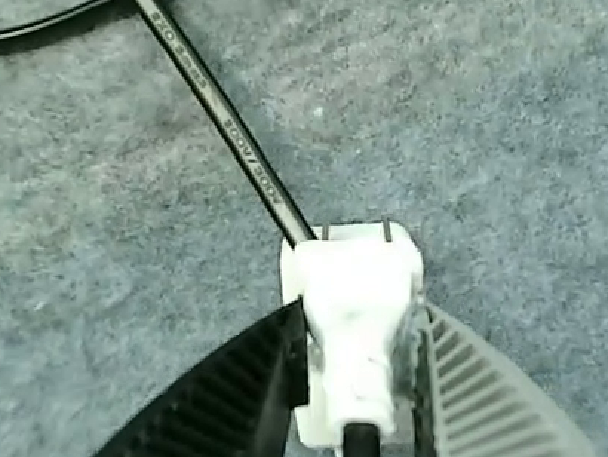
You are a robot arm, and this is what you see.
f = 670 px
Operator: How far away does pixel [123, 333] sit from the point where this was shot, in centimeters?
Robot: It's roughly 16.7cm from the lens.
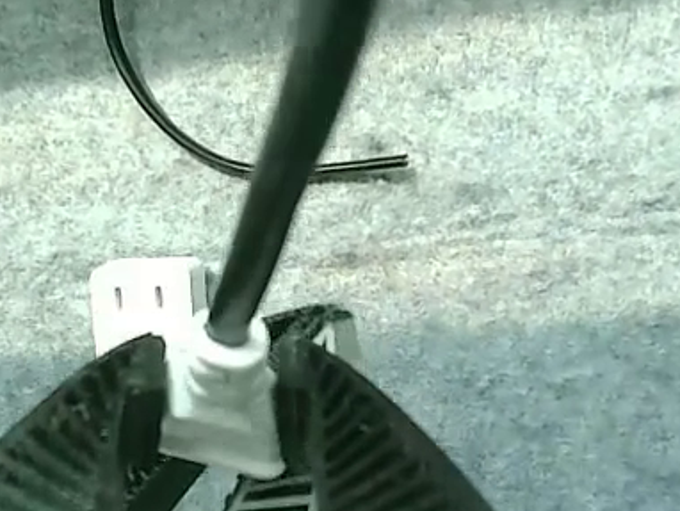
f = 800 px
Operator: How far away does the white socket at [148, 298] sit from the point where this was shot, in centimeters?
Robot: It's roughly 23.9cm from the lens.
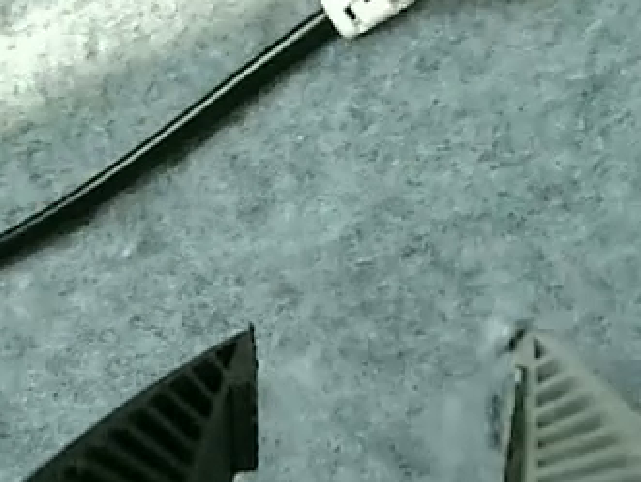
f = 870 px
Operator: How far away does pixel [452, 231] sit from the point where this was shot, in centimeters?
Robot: It's roughly 17.3cm from the lens.
